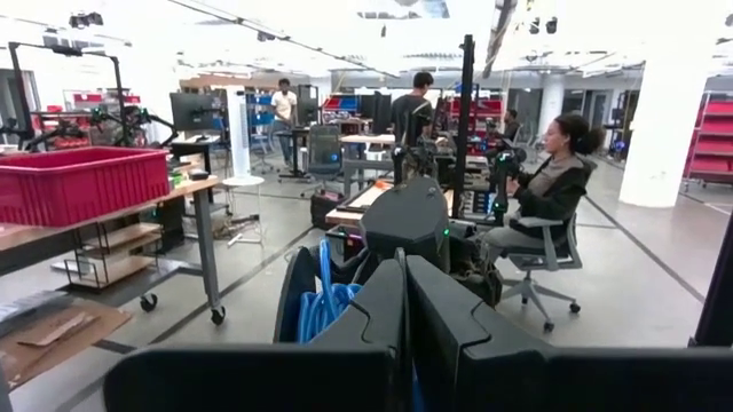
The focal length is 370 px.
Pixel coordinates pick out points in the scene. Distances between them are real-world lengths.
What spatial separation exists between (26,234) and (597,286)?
3.524 m

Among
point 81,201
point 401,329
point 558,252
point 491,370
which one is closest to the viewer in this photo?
point 491,370

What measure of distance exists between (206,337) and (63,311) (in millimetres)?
778

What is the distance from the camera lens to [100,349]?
212.7 cm

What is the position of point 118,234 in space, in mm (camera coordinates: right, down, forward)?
(-1462, 146, 2147)

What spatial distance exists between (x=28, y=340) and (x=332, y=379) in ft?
6.787

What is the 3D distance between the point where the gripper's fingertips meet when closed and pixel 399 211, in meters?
0.157

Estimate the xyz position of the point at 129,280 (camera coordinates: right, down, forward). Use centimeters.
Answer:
(-136.9, 41.3, 210.9)

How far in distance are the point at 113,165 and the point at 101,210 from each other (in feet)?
0.581

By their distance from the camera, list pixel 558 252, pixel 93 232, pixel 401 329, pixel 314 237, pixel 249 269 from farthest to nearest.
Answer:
pixel 314 237
pixel 249 269
pixel 558 252
pixel 93 232
pixel 401 329

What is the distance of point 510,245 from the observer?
7.759 feet

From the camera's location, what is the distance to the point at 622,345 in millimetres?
2268

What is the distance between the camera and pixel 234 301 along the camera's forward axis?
268.8cm

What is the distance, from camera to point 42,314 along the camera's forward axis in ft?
5.495

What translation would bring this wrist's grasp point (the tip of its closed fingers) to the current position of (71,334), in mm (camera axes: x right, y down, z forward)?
(-1304, 529, 1487)

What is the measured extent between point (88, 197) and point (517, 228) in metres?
2.256

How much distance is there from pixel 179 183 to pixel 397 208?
1.957 m

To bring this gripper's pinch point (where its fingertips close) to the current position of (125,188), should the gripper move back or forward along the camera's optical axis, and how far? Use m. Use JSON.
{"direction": "forward", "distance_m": 1.372}

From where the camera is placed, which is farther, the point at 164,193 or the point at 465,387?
the point at 164,193

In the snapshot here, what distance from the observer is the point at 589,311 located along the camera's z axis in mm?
2621

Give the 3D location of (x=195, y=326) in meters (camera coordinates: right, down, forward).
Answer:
(-1.113, 0.756, 2.364)

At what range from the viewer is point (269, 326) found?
2407mm

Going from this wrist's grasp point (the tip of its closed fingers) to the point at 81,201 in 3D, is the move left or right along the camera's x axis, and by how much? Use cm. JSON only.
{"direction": "left", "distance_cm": 104.8}

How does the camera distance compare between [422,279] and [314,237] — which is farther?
[314,237]

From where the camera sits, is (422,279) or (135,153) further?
(135,153)

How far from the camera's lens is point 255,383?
36 millimetres

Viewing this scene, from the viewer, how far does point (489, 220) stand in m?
2.557
